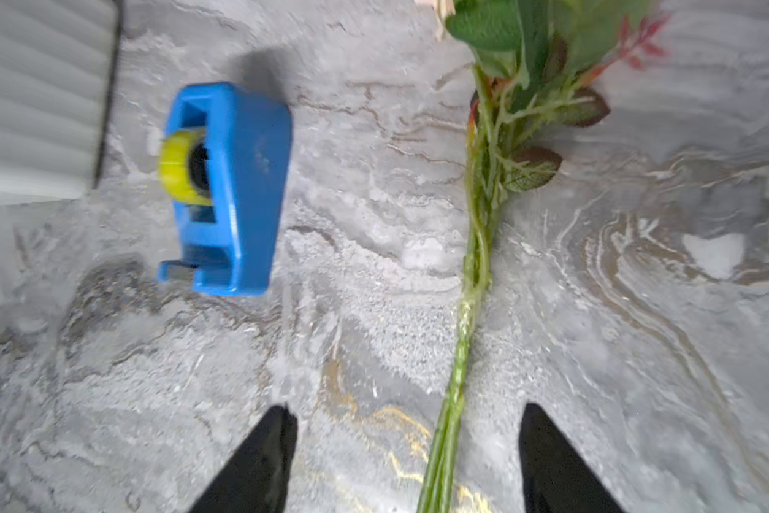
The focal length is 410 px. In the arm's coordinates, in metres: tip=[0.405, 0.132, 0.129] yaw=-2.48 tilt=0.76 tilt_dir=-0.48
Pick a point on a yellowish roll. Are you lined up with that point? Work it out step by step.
Yellowish roll: at (176, 151)
Spot straight below the gripper: (497, 360)
Offset right in the picture ≈ -0.157 m
Offset up in the picture ≈ 0.097 m
Picture right, in the arm's axes = (cos(yaw), sin(yaw)) = (cos(-2.48), sin(-2.48)) = (-0.789, -0.614)
Picture up, in the arm's axes = (-sin(yaw), cos(yaw)) = (0.614, -0.789)
Move = offset right × picture right + offset up × picture up = -0.157 × (-0.789, -0.614) + 0.097 × (0.614, -0.789) = (0.183, 0.020) m
New position = tip + move = (0.405, 0.132) + (0.183, 0.020) = (0.588, 0.152) m
Distance to move = √(0.183² + 0.020²) = 0.184 m
Lined up (within 0.02 m)? 0.184 ≥ 0.02, so no
